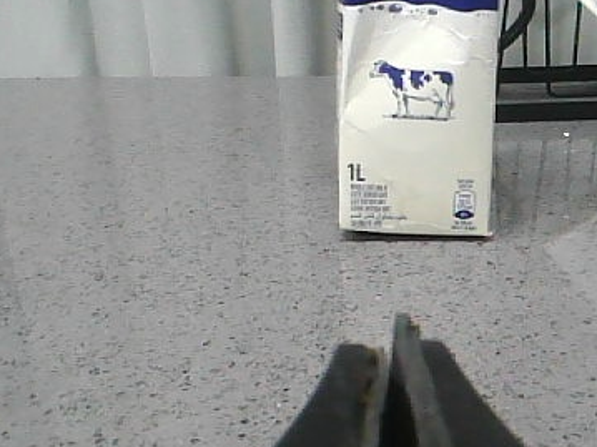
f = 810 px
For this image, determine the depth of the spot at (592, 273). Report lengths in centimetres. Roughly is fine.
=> 35 cm.
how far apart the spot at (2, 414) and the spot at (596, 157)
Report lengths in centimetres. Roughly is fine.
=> 37 cm.
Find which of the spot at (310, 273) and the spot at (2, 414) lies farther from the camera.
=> The spot at (310, 273).
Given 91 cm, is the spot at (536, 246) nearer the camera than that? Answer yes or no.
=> Yes.
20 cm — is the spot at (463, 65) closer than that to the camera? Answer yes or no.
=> No.
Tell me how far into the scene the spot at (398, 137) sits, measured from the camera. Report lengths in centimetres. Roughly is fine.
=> 38 cm.
